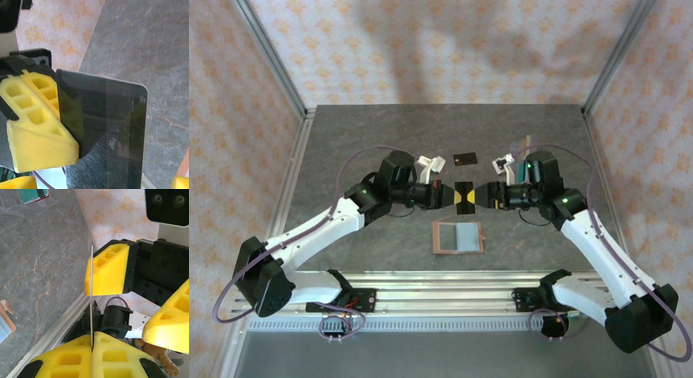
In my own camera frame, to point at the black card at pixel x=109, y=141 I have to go up.
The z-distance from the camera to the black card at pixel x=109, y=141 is 10 cm.
